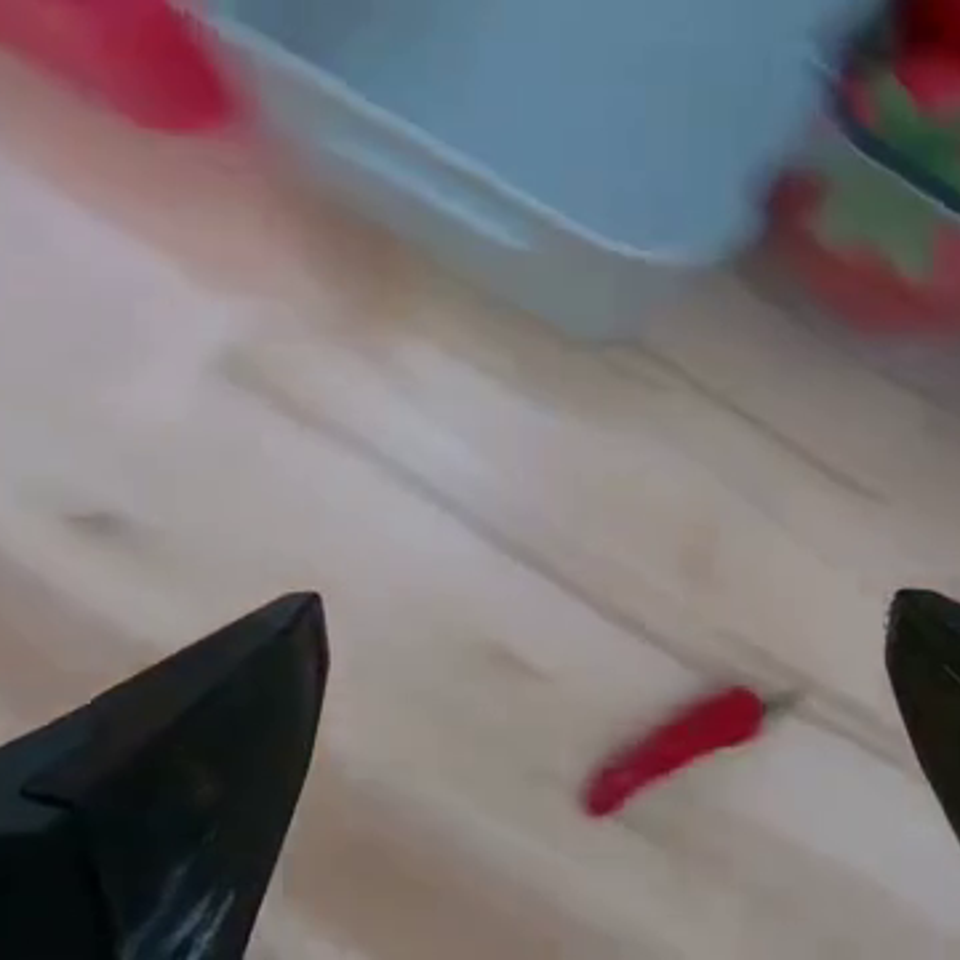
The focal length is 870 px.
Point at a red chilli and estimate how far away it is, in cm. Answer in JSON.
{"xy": [721, 721], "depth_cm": 23.5}
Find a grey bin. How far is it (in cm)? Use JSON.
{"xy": [561, 134], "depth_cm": 26.1}
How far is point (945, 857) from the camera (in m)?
0.242
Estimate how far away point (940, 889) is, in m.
0.240
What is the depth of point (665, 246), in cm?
17.6
